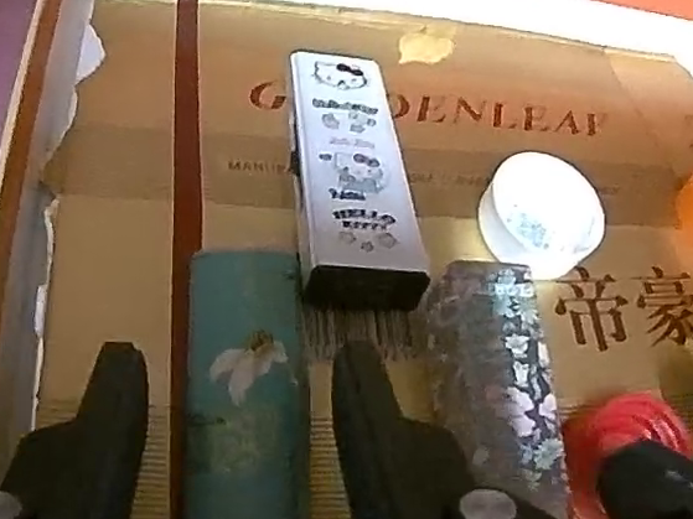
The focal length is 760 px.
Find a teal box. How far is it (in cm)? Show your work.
Position in the image: (243, 455)
Opposite edges: (184, 461), (308, 461)
Apparent size = 308 - 184 = 124 px
Physical size ≈ 2.2 cm
Distance from the camera = focal length × physical size / apparent size = 760 × 2.2 / 124 = 13.5 cm
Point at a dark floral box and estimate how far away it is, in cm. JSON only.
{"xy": [503, 380], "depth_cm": 13.3}
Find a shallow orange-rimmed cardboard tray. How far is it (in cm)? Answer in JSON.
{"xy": [22, 170], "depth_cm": 15.3}
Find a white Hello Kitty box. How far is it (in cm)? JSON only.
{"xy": [355, 170], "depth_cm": 16.9}
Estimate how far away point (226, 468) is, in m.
0.124
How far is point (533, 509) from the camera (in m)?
0.077
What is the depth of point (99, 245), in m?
0.161
